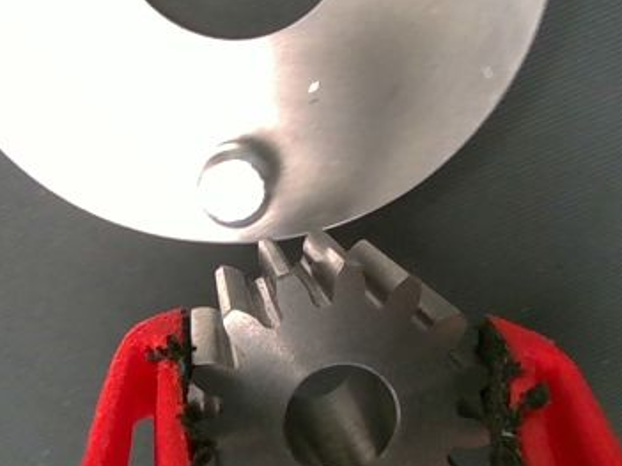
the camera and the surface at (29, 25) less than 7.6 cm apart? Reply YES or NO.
NO.
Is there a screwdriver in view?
No, there is no screwdriver in view.
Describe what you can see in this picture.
A metal gear with a round hole in its middle is held between two red gripper fingers with torn black padding. Beyond it, a large shiny silver disc with a central hole and a short round peg lies on a dark surface. Bright light reflects off the left part of the disc.
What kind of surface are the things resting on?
A dark grey, flat surface
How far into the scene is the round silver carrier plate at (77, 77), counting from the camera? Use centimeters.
13.8
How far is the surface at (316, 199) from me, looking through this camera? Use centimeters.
14.9
